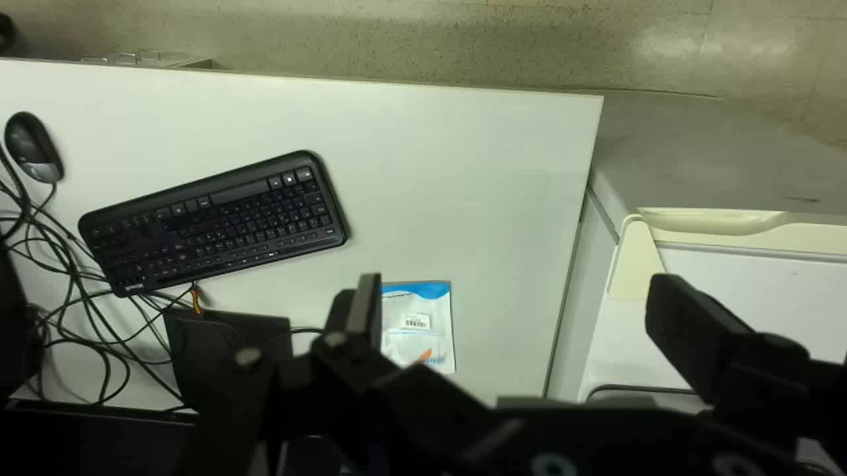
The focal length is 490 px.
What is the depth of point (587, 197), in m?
0.766
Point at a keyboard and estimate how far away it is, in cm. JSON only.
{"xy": [219, 221], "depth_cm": 80.2}
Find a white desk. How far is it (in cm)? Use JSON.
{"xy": [476, 198], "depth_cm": 75.6}
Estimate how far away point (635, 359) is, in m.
0.687
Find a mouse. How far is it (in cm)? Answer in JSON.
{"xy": [32, 146], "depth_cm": 77.5}
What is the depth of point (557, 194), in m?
0.740
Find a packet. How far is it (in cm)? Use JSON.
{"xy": [416, 324], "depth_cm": 87.2}
